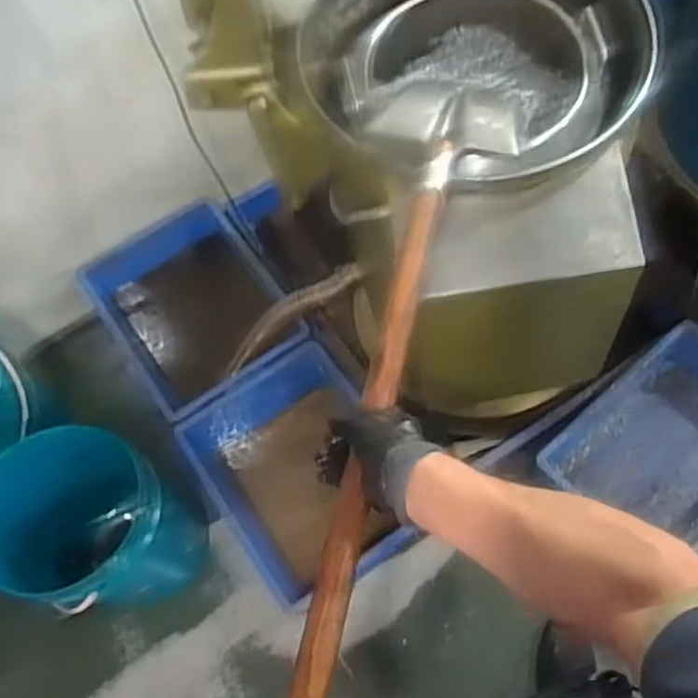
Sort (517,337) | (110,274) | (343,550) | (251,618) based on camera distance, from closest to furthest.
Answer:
1. (343,550)
2. (517,337)
3. (251,618)
4. (110,274)

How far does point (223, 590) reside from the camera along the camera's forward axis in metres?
1.452

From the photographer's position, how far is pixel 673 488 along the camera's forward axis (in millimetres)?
1321

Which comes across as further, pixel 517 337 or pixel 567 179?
pixel 517 337

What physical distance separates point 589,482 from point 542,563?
3.387ft

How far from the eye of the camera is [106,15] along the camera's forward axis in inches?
51.11

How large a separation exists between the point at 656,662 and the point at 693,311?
3.948 ft

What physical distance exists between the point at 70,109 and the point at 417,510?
3.744ft

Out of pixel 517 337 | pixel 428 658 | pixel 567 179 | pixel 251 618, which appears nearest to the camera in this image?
pixel 567 179

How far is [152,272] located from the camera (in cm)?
182.3

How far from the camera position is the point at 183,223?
1726 mm

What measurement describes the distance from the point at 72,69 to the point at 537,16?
80.8 centimetres

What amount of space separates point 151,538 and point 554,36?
3.610 feet

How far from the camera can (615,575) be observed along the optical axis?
390 mm

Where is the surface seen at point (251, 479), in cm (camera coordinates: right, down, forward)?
(-20.8, 30.5, 155.5)

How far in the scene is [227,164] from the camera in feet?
5.881

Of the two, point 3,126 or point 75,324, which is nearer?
point 3,126

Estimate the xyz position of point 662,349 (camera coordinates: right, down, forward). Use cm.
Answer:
(69.2, 0.4, 137.4)

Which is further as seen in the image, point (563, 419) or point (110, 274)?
point (110, 274)

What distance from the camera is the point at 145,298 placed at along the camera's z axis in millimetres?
1877

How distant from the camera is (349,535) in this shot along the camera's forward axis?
0.594 m

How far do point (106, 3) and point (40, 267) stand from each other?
1.891 ft

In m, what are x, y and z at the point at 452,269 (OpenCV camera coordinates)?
(0.146, -0.102, 0.900)
